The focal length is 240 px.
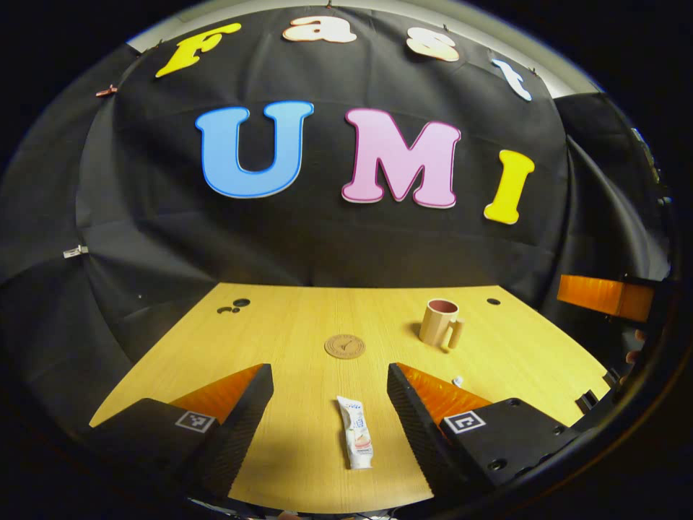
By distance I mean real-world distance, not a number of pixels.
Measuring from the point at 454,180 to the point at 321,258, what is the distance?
1.656ft

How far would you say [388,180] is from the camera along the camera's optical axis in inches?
24.13

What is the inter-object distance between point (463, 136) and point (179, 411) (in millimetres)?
854

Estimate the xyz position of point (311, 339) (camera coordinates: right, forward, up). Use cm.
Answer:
(-7.7, 48.6, -20.1)

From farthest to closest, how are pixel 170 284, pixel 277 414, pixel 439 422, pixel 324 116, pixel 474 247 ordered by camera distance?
pixel 474 247
pixel 170 284
pixel 324 116
pixel 277 414
pixel 439 422

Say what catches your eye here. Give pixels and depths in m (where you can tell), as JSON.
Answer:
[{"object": "worktop", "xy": [303, 317], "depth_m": 0.570}, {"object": "cup", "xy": [439, 323], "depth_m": 0.465}, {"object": "toothpaste", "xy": [355, 441]}, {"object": "coaster", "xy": [344, 346], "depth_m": 0.468}]

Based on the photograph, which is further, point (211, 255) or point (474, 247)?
point (474, 247)

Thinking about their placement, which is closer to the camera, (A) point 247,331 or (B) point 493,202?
(A) point 247,331

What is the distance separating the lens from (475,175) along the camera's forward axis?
2.048 ft

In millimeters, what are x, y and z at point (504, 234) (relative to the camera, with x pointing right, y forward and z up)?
(600, 725, 114)

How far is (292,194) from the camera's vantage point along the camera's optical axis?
61.0 cm

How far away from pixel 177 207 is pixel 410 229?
2.392 ft

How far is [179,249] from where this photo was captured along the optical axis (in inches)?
24.02

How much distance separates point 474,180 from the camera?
0.632 metres

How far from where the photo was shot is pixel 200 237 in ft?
2.034

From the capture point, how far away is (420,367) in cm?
40.7

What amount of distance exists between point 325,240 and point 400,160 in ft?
1.136

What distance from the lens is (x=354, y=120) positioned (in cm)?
53.1
